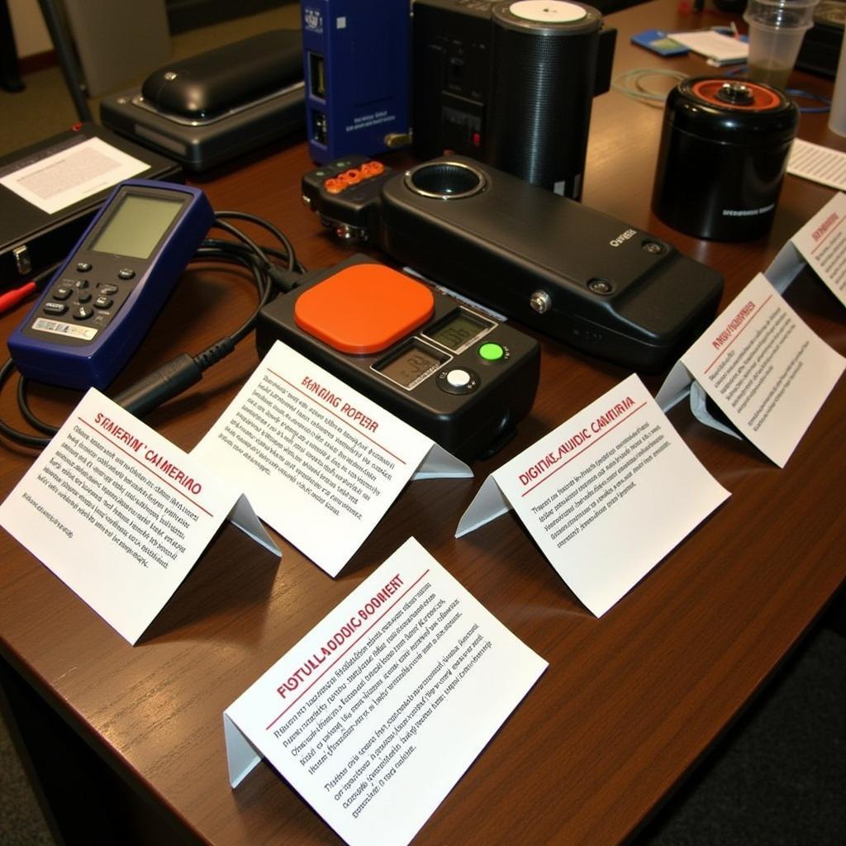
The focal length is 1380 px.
Operator: What's the depth of the orange rubber button at (363,308) in this frame (cm)? Answer in JSON.
Robot: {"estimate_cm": 88.9}
Operator: Distance of the point at (285,468) from camera < 200 cm? Answer in JSON.
Robot: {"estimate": true}
Operator: I'd like the distance from the camera to the blue handheld meter. Answer in cm. Answer in JSON.
Robot: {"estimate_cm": 94.8}
Operator: Does the display card with red text at (317,455) appear closer to the camera than the small digital display at (137,225) in this picture? Answer in JSON.
Robot: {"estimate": true}
Operator: depth of the black handheld device at (529,257)
Answer in cm. Answer in JSON.
Robot: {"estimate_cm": 95.0}
